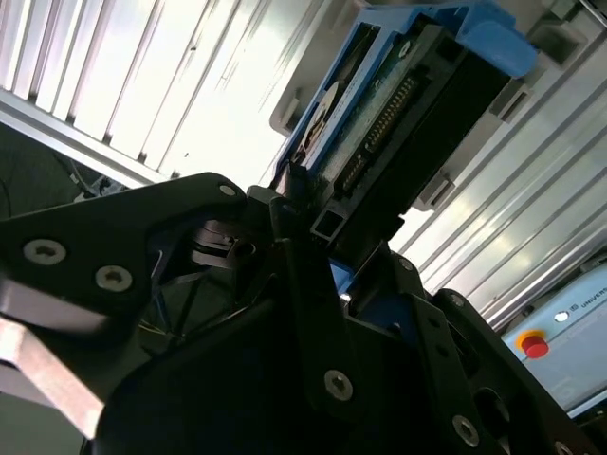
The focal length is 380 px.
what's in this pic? A black robot gripper seen up close, reaching toward a blue and black part with a connector on a ribbed metal surface, with a red button on a light blue panel off to the right.
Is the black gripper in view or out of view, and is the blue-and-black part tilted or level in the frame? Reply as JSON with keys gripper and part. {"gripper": "in view", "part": "tilted"}
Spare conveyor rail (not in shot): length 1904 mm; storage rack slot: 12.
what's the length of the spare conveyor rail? 1904 mm
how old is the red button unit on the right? Can't tell its age from the photo.
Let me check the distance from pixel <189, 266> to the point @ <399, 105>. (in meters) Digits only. 0.076
